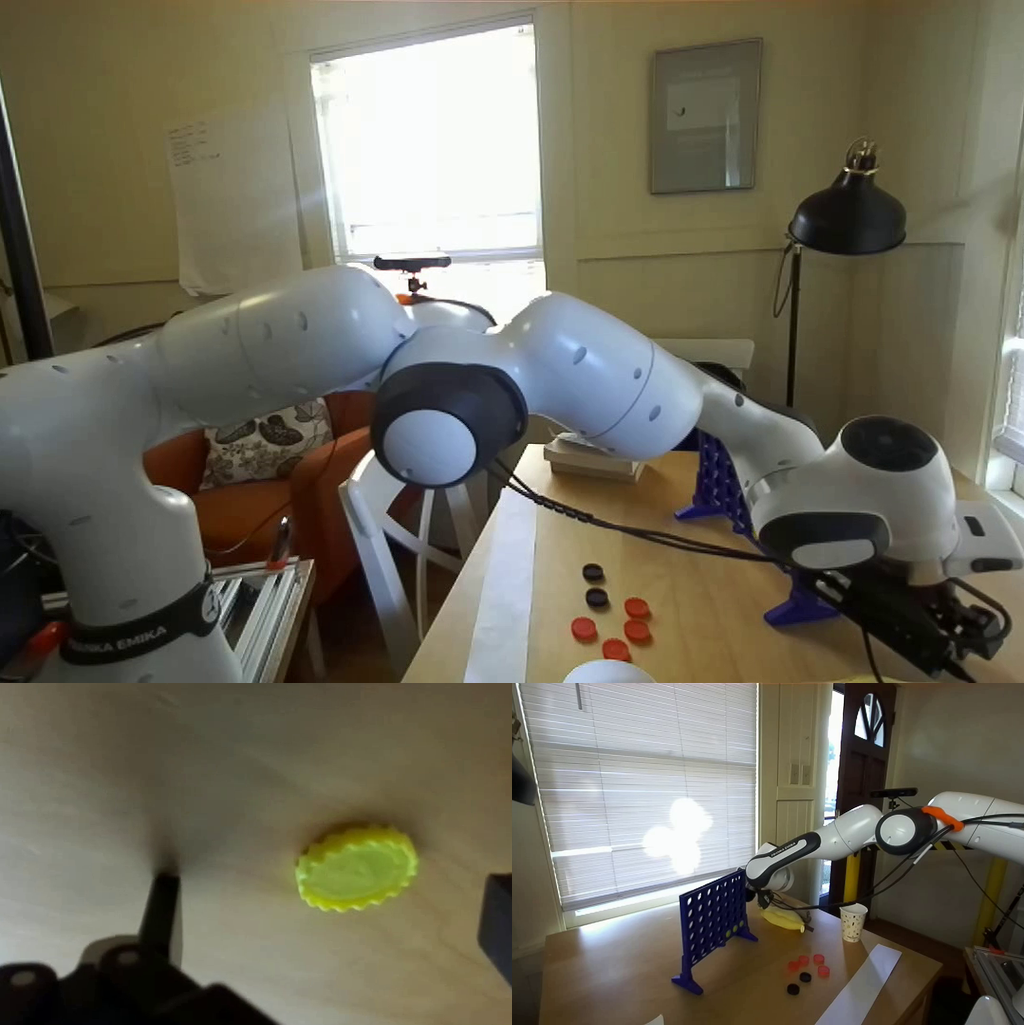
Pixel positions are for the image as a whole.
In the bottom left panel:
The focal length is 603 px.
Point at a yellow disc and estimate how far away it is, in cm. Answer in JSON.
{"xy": [357, 869], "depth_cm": 15.0}
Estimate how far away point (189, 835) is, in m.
0.14
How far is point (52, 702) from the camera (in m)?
0.11
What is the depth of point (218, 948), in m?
0.19
